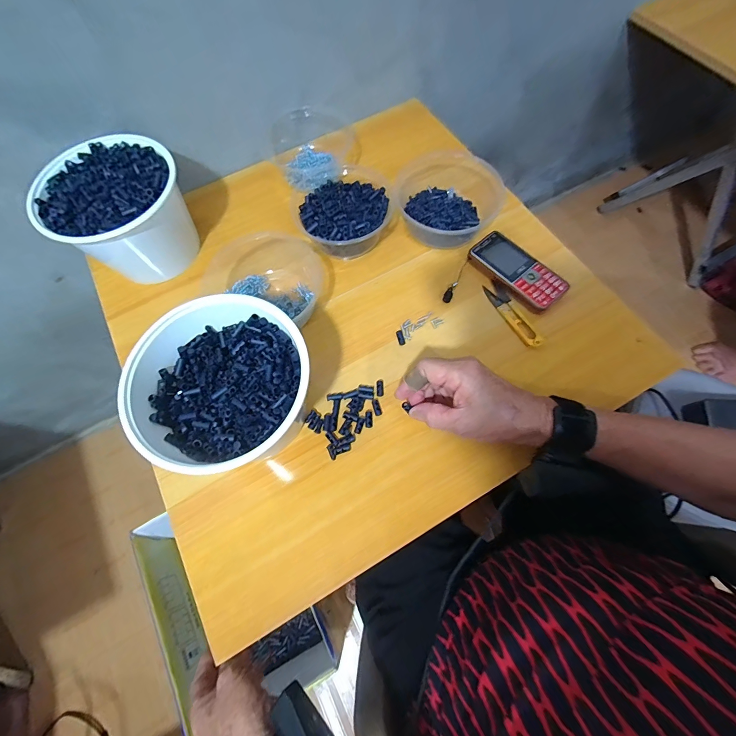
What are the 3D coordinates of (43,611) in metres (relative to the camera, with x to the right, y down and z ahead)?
(-0.735, 0.551, 0.802)

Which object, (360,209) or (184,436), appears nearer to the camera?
(184,436)

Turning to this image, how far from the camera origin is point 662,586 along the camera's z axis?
26.7 centimetres

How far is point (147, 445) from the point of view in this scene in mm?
300

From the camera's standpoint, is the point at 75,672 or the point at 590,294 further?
the point at 75,672

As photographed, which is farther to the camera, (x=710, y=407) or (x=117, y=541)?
(x=117, y=541)

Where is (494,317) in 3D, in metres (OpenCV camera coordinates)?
(0.164, -0.065, 0.459)

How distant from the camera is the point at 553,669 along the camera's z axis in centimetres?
24.8

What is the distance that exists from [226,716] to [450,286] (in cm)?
52.8

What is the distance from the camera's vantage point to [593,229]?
4.024 ft

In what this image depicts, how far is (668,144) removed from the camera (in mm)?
1137

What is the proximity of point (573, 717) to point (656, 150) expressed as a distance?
1.61 meters

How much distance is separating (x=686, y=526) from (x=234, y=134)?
0.82m

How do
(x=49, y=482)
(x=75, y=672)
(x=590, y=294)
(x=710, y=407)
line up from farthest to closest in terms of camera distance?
(x=49, y=482) > (x=75, y=672) > (x=710, y=407) > (x=590, y=294)

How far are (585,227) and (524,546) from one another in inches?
48.74

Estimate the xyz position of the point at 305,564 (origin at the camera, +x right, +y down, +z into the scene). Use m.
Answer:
(-0.063, 0.196, 0.353)

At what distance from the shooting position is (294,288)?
1.592ft

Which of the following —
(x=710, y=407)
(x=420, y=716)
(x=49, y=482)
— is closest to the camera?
(x=420, y=716)

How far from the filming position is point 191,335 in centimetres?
36.9

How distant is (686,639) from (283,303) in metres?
0.47

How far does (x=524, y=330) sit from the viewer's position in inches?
17.42

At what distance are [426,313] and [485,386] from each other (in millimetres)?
166

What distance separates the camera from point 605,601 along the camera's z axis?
0.884 feet
